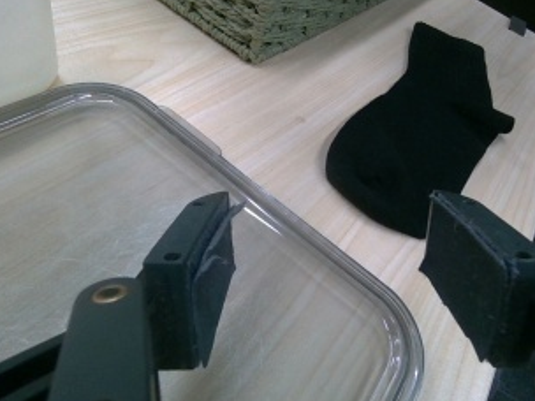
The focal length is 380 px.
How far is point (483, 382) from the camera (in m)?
0.16
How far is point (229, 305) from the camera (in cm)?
14.8
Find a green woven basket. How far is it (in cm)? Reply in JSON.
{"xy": [259, 16], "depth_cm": 22.5}
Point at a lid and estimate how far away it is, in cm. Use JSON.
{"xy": [62, 178], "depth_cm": 15.9}
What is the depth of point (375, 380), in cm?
14.7
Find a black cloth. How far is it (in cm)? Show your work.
Pixel: (409, 146)
Endpoints: (377, 97), (474, 167)
Size in the image = √((474 − 377)² + (167 − 97)²) = 120 px
Actual size ≈ 7.9 cm
Distance = focal length × actual size ÷ size in the image = 380 × 7.9 ÷ 120 = 25.0 cm
